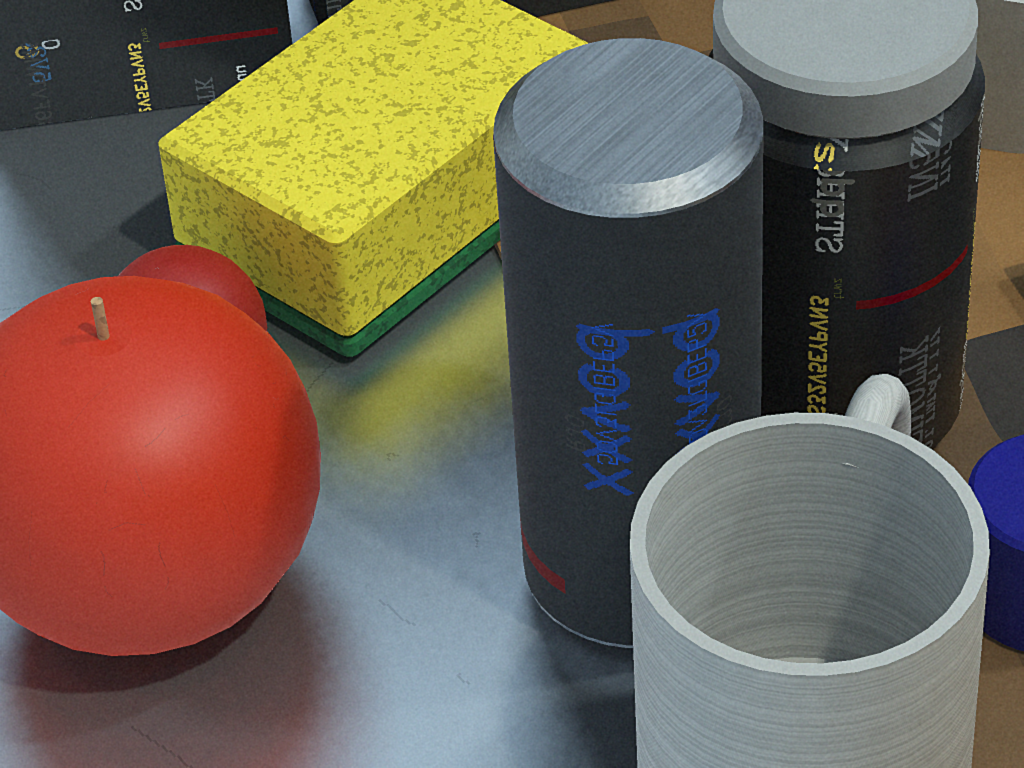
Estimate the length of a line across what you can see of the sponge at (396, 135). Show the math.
Physical size ≈ 9.9 cm
Edges: (237, 264), (541, 20)
Apparent size = √((541 − 237)² + (264 − 20)²) = 390 px
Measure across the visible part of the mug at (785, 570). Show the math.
Physical size ≈ 6.8 cm
Edges: (631, 570), (987, 570)
Apparent size = 987 − 631 = 356 px
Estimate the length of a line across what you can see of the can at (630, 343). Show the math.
Physical size ≈ 5.2 cm
Edges: (508, 343), (761, 343)
Apparent size = 761 − 508 = 253 px
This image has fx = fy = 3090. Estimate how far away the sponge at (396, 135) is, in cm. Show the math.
Distance from the camera = focal length × physical size ÷ apparent size = 3090 × 9.9 ÷ 390 = 78.4 cm
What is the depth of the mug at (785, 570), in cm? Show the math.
Distance from the camera = focal length × physical size ÷ apparent size = 3090 × 6.8 ÷ 356 = 59.0 cm
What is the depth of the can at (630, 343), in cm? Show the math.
Distance from the camera = focal length × physical size ÷ apparent size = 3090 × 5.2 ÷ 253 = 63.5 cm
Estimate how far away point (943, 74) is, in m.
0.636
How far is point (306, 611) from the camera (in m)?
0.696
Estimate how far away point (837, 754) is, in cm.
58.9
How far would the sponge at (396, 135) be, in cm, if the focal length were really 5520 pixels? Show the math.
Distance from the camera = focal length × physical size ÷ apparent size = 5520 × 9.9 ÷ 390 = 140.1 cm
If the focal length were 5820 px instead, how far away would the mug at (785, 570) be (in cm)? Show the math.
Distance from the camera = focal length × physical size ÷ apparent size = 5820 × 6.8 ÷ 356 = 111.2 cm
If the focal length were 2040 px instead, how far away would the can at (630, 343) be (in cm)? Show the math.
Distance from the camera = focal length × physical size ÷ apparent size = 2040 × 5.2 ÷ 253 = 41.9 cm
